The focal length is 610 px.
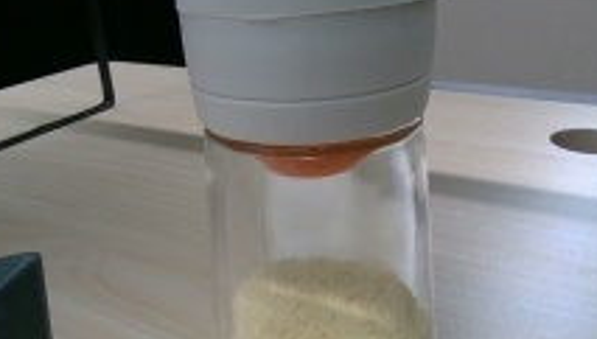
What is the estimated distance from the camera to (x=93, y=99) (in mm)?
545

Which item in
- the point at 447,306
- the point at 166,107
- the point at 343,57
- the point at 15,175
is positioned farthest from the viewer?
the point at 166,107

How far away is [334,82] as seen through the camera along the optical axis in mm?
117

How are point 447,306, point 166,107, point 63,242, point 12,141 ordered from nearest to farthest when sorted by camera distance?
point 447,306 < point 63,242 < point 12,141 < point 166,107

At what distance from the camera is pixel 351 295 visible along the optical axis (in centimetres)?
14.0

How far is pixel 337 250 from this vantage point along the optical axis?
0.447 feet

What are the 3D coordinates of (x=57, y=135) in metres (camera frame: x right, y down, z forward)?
(-0.181, -0.025, 0.458)

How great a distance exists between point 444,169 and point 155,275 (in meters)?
0.181

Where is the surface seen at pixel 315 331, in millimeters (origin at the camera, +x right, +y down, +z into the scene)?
(4, 39, 143)

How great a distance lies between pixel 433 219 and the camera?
0.300 metres

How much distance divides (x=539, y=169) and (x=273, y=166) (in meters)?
0.264

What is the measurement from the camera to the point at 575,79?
4.838 feet

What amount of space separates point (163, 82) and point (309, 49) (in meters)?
0.499

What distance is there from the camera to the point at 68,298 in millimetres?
253

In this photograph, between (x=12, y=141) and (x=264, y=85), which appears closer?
(x=264, y=85)

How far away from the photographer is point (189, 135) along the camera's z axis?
17.46 inches

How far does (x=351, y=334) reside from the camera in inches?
5.62

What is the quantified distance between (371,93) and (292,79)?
16 mm

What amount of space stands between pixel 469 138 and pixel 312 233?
0.291 meters

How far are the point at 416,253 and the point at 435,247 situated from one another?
0.438 ft

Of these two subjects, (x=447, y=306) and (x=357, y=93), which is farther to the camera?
(x=447, y=306)

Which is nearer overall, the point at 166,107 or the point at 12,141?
the point at 12,141

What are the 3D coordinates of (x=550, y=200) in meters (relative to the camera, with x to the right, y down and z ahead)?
(0.130, 0.016, 0.316)
